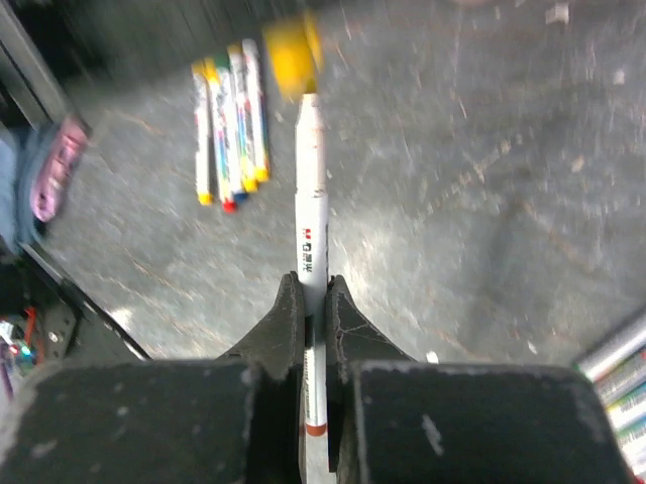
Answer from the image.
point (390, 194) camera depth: 9.8 in.
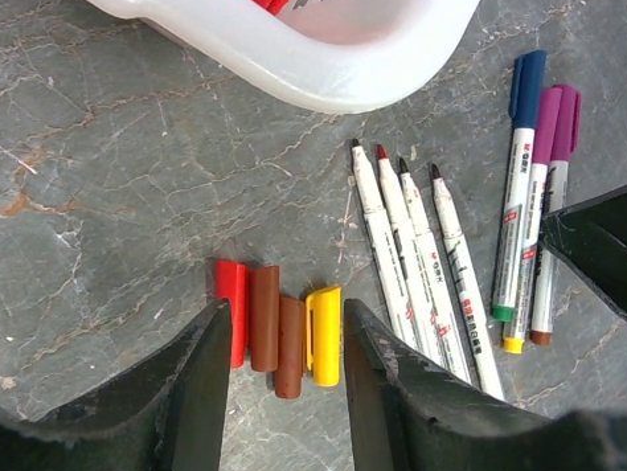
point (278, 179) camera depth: 8.4 in.
